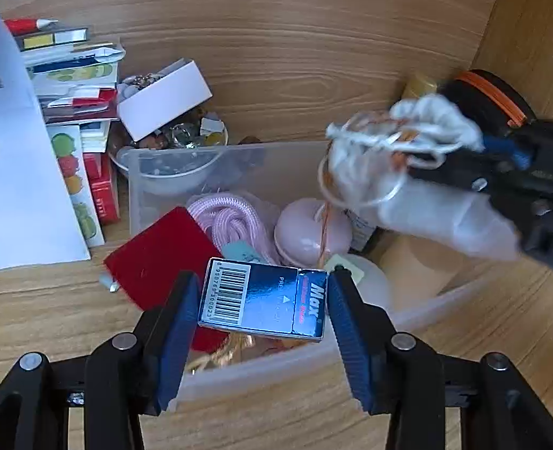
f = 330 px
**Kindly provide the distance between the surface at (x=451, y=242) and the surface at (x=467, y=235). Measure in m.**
0.009

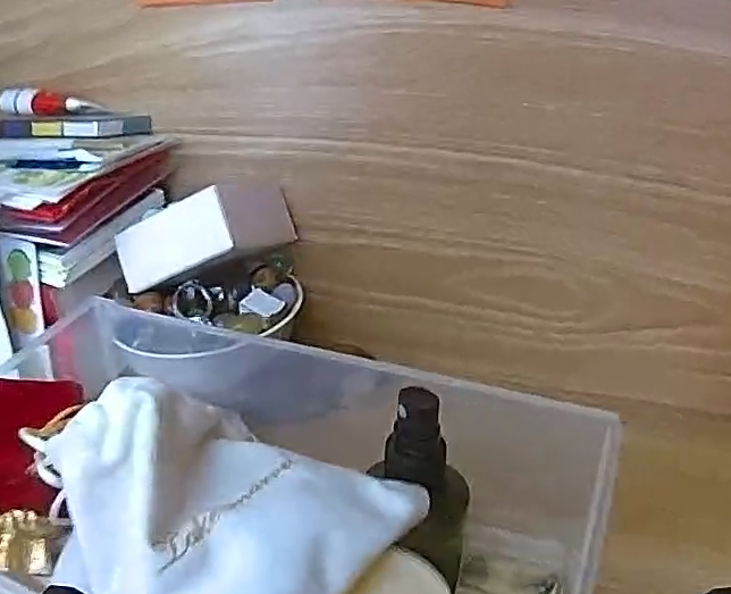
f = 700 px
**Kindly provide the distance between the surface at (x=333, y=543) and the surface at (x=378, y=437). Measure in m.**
0.117

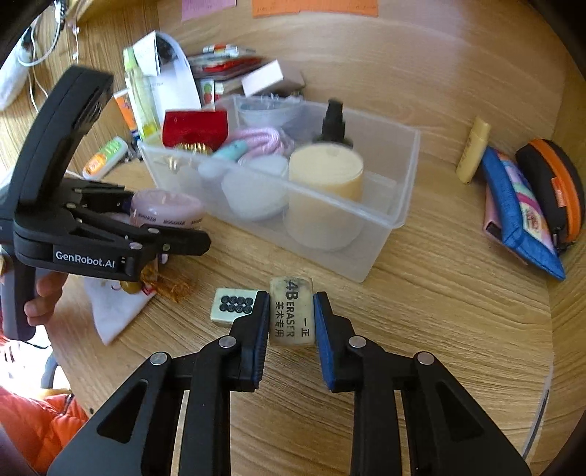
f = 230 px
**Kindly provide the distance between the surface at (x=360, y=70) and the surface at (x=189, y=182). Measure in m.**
0.293

